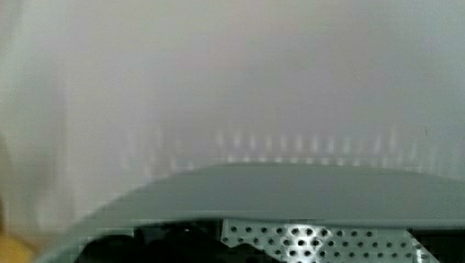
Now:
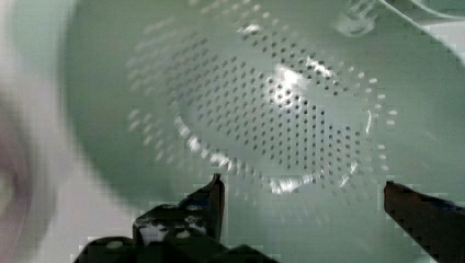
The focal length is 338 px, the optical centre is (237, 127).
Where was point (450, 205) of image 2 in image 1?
on the gripper
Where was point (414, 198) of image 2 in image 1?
moved
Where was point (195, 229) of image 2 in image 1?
on the gripper
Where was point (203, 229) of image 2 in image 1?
on the gripper
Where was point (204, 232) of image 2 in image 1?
on the gripper
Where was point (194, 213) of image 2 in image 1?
on the gripper
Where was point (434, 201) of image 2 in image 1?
on the gripper
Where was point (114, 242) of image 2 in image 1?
on the gripper
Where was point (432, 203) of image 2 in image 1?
on the gripper
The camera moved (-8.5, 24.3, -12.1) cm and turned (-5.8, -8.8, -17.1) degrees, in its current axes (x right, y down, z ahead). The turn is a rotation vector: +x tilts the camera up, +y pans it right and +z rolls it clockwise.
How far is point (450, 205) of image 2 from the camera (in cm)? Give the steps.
In image 1: it moves with the camera, so can't triangulate
Depth ≈ 13.3 cm
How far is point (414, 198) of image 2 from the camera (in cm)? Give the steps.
In image 1: it moved, so can't triangulate
Depth ≈ 14.7 cm
